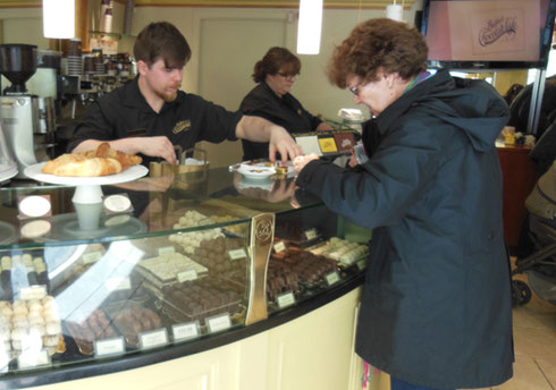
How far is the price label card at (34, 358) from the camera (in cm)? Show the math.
Endpoints: (17, 360), (49, 356)
Real span ≈ 8.9 cm
Span in the image = √((49 - 17)² + (360 - 356)²) = 32 px
Focal length ≈ 530 px
Distance = focal length × real span / span in the image = 530 × 8.9 / 32 = 147.4 cm
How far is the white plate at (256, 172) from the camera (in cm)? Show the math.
Endpoints: (236, 171), (276, 172)
Real span ≈ 17.2 cm
Span in the image = √((276 - 236)² + (172 - 171)²) = 40 px
Distance = focal length × real span / span in the image = 530 × 17.2 / 40 = 227.9 cm
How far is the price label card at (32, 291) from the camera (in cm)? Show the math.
Endpoints: (18, 294), (46, 292)
Real span ≈ 8.6 cm
Span in the image = √((46 - 18)² + (294 - 292)²) = 28 px
Distance = focal length × real span / span in the image = 530 × 8.6 / 28 = 162.8 cm
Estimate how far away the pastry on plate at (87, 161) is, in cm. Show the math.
Endpoints: (43, 173), (137, 155)
Real span ≈ 28.9 cm
Span in the image = √((137 - 43)² + (173 - 155)²) = 96 px
Distance = focal length × real span / span in the image = 530 × 28.9 / 96 = 159.6 cm
